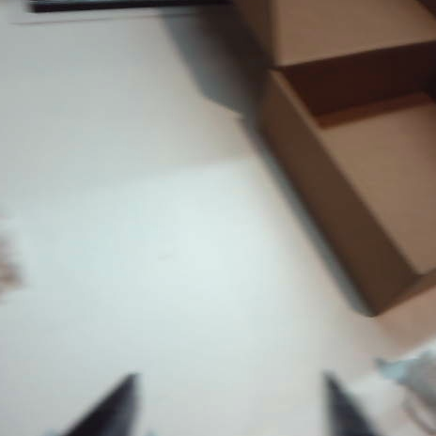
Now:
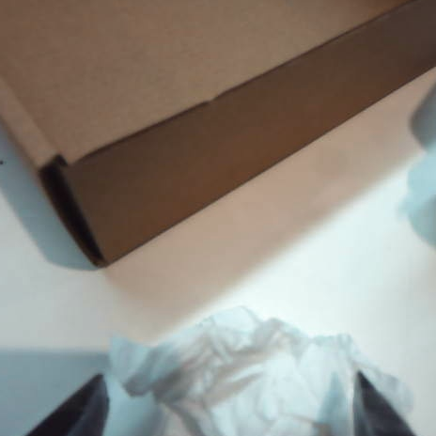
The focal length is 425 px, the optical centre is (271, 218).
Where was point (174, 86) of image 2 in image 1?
[399, 230]
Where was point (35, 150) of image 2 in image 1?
[417, 268]
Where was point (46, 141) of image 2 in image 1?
[419, 265]
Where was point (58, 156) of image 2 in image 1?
[423, 270]
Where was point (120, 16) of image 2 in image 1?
[370, 189]
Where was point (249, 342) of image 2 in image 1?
out of view
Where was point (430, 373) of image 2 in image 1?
out of view
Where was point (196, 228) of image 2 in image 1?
[415, 305]
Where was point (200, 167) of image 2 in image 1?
out of view
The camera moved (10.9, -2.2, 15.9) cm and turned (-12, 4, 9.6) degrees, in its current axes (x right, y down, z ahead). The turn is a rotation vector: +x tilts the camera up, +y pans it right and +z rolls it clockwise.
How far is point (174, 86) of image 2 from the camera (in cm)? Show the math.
Same point in image 1: (399, 230)
Lens distortion: small
Corrected for the turn = (399, 230) rotated by (12, -4, -9.6) degrees = (362, 122)
Shift in x = 362 - 174 = 188 px
Pixels from centre = 362 - 271 = 91 px
Depth = (focal length * move right - pixels from centre * move ahead) / shift = (425 * 10.9 - 91 * 15.9) / 188 = (4632.5 - 1446.9) / 188 = 3185.6 / 188 = 16.9 cm
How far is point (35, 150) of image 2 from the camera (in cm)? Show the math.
Same point in image 1: (417, 268)
Lens distortion: small
Corrected for the turn = (417, 268) rotated by (12, -4, -9.6) degrees = (384, 157)
Shift in x = 384 - 35 = 349 px
Pixels from centre = 384 - 271 = 113 px
Depth = (focal length * move right - pixels from centre * move ahead) / shift = (425 * 10.9 - 113 * 15.9) / 349 = (4632.5 - 1796.7) / 349 = 2835.8 / 349 = 8.1 cm
